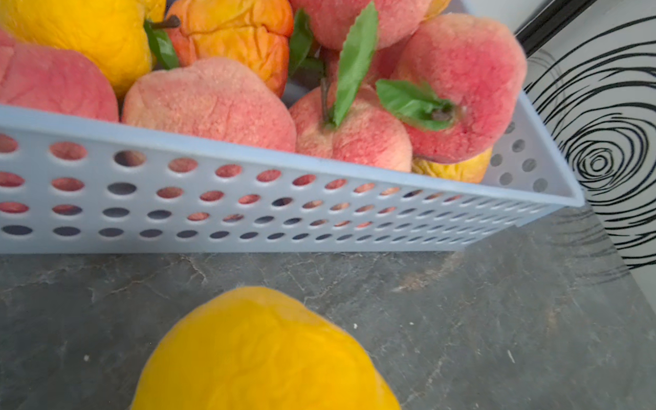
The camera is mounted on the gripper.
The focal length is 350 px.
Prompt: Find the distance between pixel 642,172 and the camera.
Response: roughly 57.7 centimeters

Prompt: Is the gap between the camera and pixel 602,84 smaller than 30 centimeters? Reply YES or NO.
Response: NO

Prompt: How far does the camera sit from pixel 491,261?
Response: roughly 32.8 centimeters

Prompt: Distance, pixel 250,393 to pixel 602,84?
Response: roughly 71.6 centimeters

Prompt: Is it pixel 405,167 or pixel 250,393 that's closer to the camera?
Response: pixel 250,393

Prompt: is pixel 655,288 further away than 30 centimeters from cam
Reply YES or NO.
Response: YES

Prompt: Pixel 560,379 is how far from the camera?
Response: roughly 30.2 centimeters

